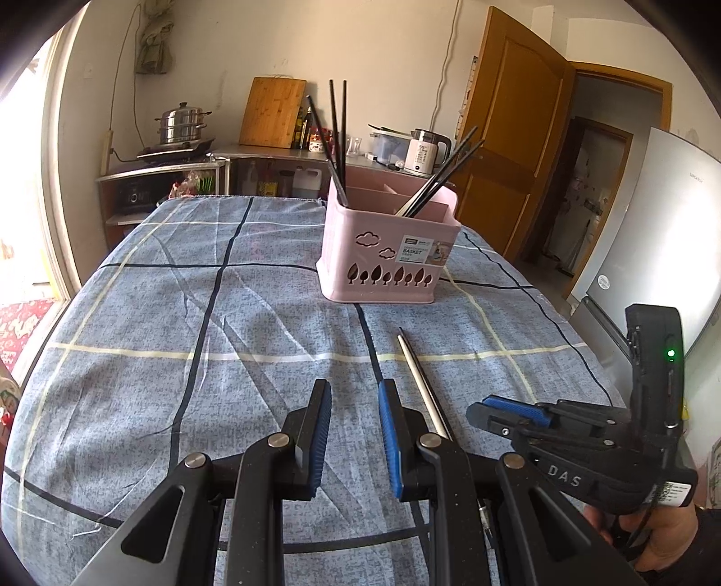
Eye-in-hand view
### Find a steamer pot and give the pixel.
[182, 124]

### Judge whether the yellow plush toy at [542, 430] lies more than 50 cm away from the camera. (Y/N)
I don't see the yellow plush toy anywhere in the frame.

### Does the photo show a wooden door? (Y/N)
Y

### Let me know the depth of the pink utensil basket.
I'd estimate 29.6 cm.

